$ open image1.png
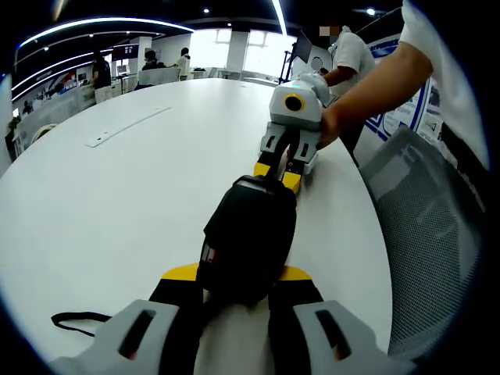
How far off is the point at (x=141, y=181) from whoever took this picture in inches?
7.5 inches

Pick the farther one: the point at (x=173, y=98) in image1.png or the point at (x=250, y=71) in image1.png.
the point at (x=250, y=71) in image1.png

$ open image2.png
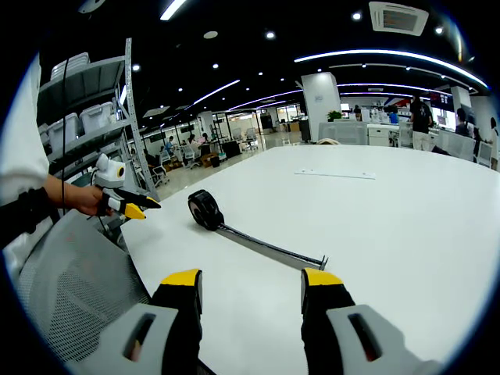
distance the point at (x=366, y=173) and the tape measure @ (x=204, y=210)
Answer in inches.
20.4 inches

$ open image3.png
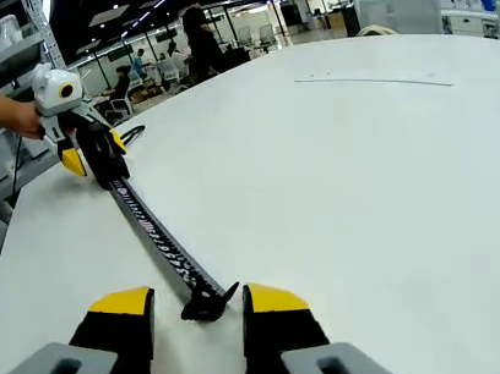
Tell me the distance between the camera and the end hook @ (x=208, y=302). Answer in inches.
4.6 inches

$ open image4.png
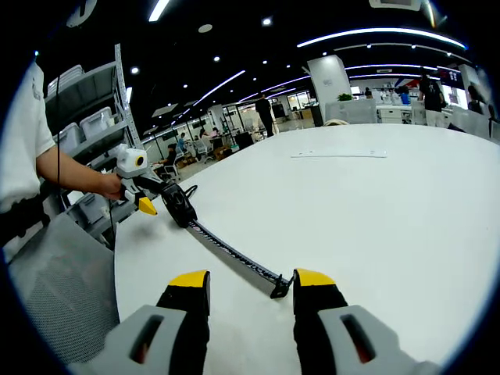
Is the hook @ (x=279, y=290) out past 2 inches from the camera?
yes

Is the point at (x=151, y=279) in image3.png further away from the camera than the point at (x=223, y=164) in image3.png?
no

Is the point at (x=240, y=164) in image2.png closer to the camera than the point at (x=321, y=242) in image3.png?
no

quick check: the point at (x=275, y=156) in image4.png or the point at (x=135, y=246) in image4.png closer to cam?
the point at (x=135, y=246) in image4.png

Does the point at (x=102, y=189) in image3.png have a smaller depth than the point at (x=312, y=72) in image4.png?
yes

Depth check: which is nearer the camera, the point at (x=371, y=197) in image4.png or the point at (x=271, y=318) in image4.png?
the point at (x=271, y=318) in image4.png

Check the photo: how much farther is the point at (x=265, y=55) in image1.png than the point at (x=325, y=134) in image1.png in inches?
151.6 inches

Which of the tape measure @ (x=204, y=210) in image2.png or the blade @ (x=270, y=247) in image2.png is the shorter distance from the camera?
the blade

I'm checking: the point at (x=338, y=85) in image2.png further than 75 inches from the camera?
yes

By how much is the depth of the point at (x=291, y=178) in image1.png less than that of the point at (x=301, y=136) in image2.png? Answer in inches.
192.9 inches

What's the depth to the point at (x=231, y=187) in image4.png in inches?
17.2 inches

